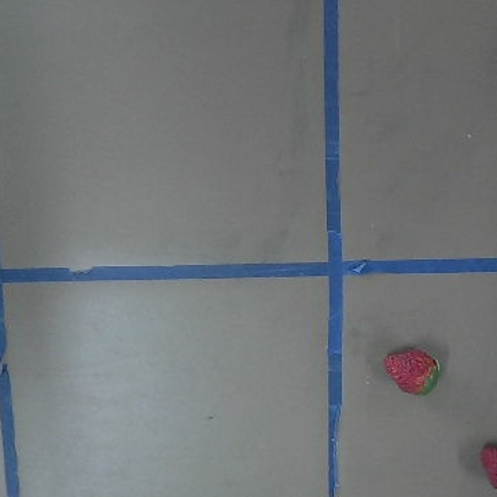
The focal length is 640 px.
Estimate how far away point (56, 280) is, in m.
0.454
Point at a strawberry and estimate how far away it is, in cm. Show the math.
Pixel: (413, 370)
Edge pixels: (396, 353), (431, 387)
Size in the image = sqrt((431 - 396)^2 + (387 - 353)^2) = 49 px
True size ≈ 3.4 cm
Distance from the camera = focal length * true size / size in the image = 640 * 3.4 / 49 = 44.4 cm
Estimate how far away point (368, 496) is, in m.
0.480
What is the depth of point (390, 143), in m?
0.437
